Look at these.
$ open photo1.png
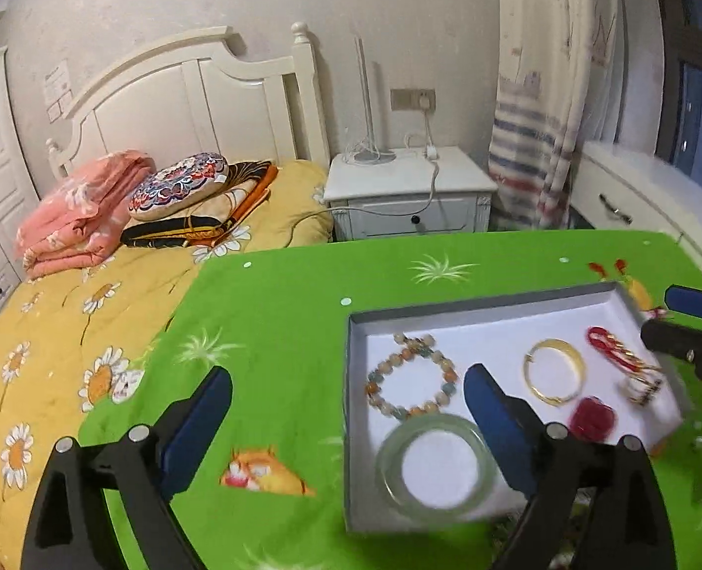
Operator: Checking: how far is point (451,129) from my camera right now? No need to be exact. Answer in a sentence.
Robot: I'd say 107 cm.
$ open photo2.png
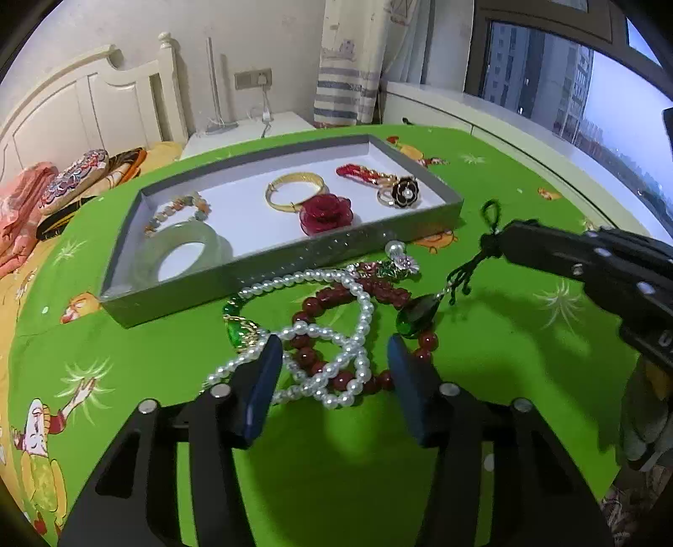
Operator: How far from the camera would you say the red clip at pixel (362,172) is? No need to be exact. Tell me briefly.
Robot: 26 cm or so.
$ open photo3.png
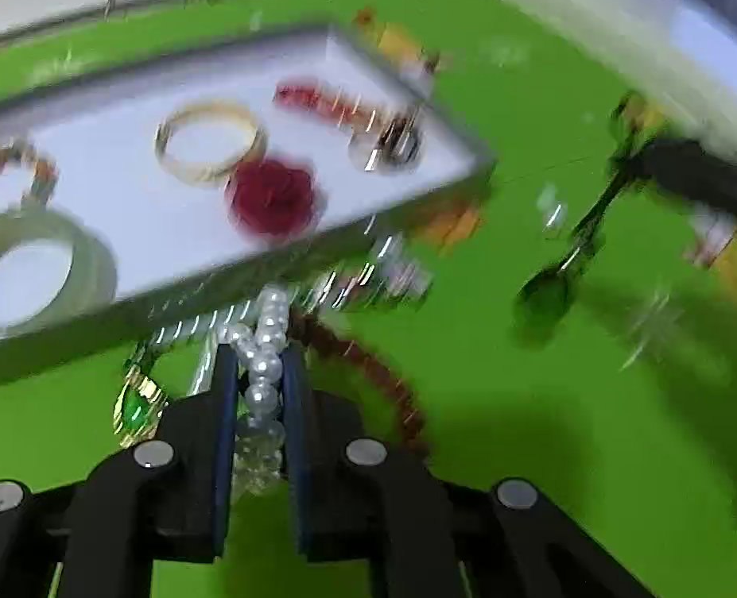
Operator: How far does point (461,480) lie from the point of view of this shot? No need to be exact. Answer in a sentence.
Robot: Its depth is about 18 cm.
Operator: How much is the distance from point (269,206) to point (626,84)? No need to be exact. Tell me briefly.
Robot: Roughly 42 cm.
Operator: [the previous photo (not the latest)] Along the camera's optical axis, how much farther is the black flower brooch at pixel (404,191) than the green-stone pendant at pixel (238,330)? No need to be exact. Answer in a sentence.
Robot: It's 8 cm farther away.
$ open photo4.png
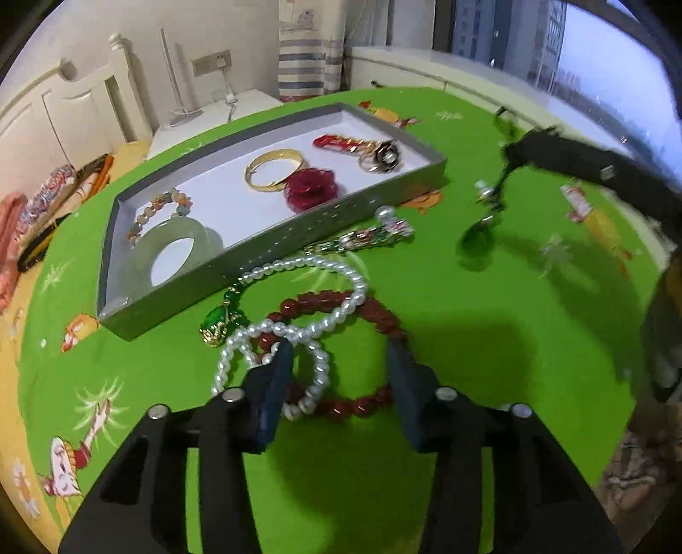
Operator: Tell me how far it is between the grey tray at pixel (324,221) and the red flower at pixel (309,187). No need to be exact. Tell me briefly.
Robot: Looks like 4 cm.
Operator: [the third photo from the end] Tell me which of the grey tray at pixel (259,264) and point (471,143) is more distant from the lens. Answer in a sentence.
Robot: Point (471,143) is the more distant one.
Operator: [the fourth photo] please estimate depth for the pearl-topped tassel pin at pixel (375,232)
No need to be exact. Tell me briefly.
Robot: Close to 18 cm.
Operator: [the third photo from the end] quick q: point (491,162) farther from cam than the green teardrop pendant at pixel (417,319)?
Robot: yes
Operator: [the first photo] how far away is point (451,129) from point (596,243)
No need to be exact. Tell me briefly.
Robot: roughly 93 cm
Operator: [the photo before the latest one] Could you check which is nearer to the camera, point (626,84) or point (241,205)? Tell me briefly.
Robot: Should be point (241,205).
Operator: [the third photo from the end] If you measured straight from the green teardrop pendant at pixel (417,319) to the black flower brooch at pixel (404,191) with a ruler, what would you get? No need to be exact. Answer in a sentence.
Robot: That's roughly 13 cm.
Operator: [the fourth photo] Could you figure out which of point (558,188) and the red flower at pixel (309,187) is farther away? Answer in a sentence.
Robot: Point (558,188) sits farther back.
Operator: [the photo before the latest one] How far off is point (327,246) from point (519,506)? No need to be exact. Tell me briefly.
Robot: 15 cm
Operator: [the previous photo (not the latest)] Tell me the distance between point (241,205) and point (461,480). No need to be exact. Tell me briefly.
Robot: Roughly 15 cm.
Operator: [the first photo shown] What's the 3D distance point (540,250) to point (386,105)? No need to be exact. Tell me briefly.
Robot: Looks like 95 cm.
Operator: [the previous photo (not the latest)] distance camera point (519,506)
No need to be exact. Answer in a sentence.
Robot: The camera is 7 cm from point (519,506).
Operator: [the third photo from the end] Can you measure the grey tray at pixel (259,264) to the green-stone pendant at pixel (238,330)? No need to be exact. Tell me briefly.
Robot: Straight line: 4 cm.
